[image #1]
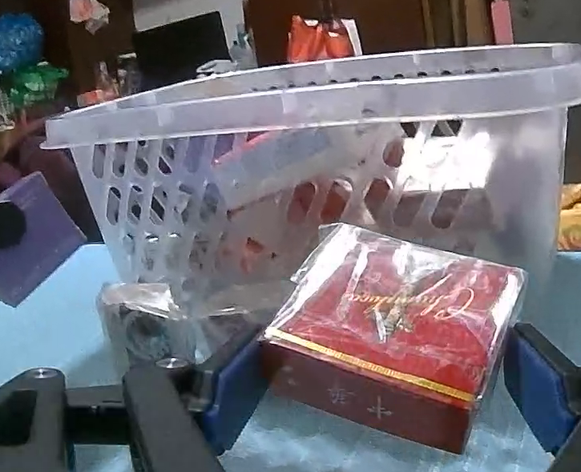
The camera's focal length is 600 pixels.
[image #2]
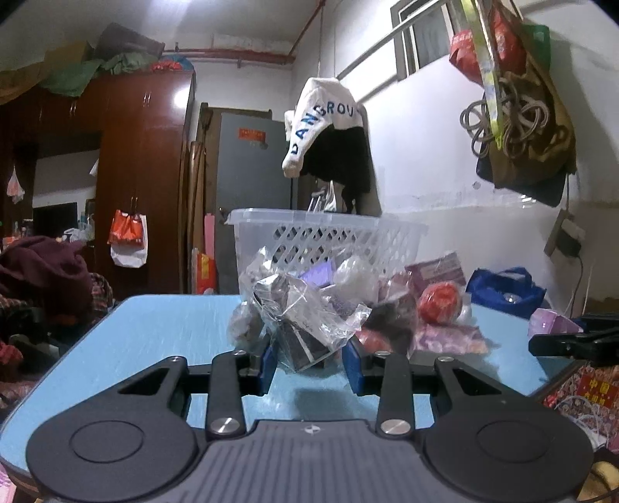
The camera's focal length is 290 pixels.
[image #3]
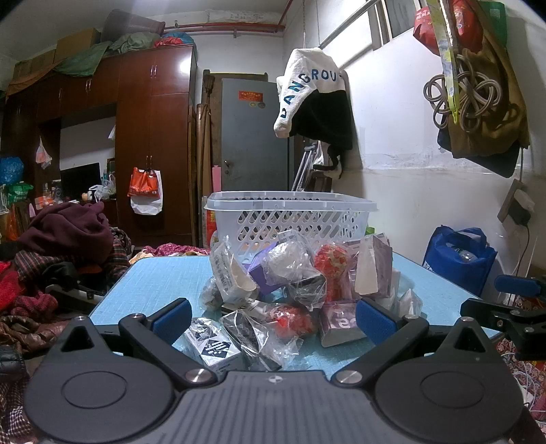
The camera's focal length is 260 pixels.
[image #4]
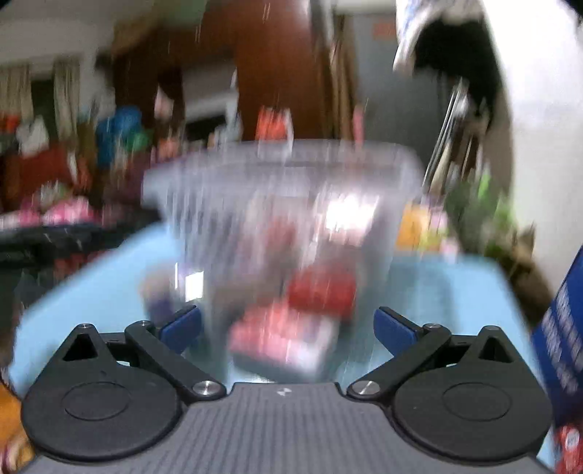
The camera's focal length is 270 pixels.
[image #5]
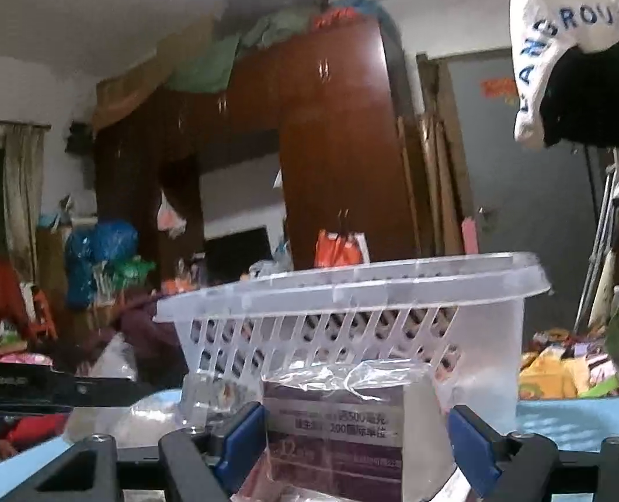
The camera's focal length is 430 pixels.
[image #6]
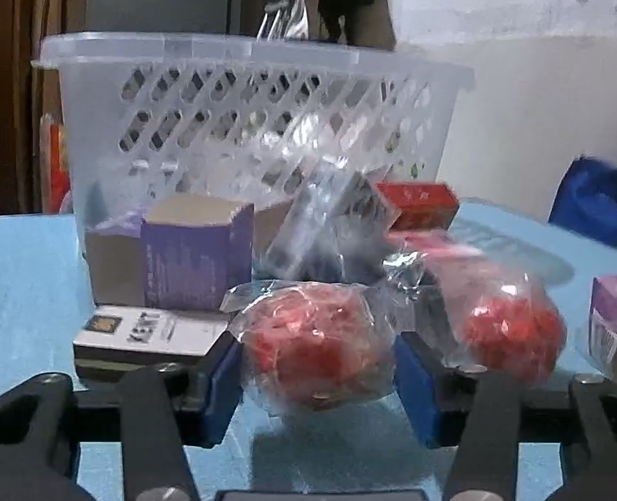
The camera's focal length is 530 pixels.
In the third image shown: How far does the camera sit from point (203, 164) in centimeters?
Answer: Roughly 261.3 centimeters.
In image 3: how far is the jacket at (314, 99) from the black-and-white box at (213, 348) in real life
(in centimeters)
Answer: Roughly 140.7 centimeters.
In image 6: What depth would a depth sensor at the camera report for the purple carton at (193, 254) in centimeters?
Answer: Roughly 21.0 centimeters.
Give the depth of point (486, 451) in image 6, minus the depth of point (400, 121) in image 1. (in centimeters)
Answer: -14.3 centimeters.
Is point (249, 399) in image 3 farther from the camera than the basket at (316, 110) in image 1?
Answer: No.
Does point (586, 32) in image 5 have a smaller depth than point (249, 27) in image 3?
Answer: Yes.
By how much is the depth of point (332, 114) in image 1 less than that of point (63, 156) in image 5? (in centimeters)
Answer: 343.1 centimeters.
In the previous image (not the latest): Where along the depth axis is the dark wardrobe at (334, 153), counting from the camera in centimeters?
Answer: Roughly 258.8 centimeters.
